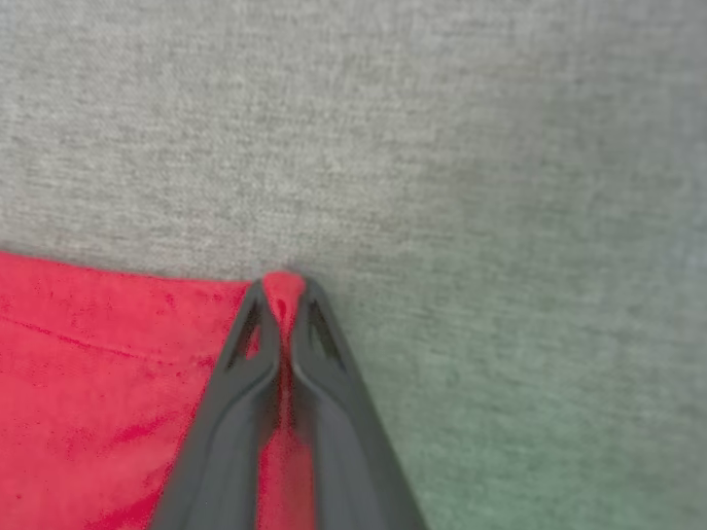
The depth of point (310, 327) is 8.7 cm.
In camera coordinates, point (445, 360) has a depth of 9.7 cm.
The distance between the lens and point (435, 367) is 9.7 cm.
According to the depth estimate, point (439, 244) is 9.7 cm from the camera.
